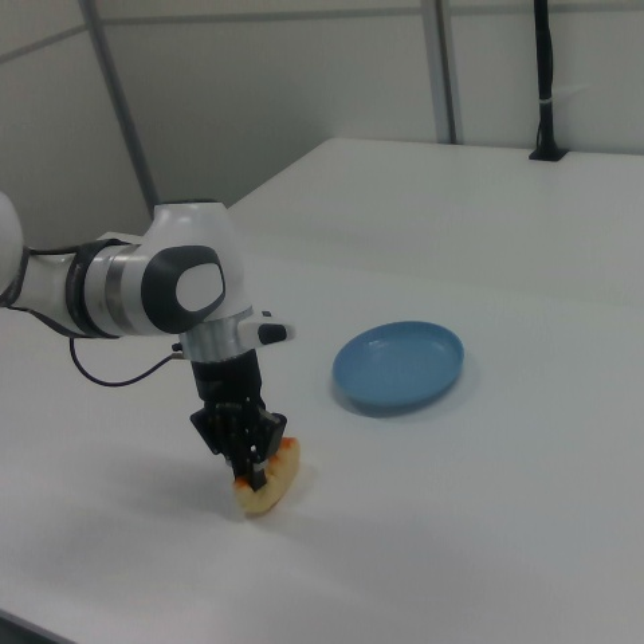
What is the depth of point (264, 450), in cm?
96.7
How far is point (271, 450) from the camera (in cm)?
98.8
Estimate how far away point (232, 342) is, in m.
0.92
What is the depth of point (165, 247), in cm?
83.1
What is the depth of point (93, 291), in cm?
82.2
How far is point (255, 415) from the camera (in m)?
0.96
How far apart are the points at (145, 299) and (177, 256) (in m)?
0.06
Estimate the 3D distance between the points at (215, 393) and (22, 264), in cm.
25.2
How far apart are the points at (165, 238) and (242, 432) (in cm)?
25.7
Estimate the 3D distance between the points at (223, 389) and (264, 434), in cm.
7.2
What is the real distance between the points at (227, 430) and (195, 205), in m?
0.28
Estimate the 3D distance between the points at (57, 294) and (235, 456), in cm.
29.5
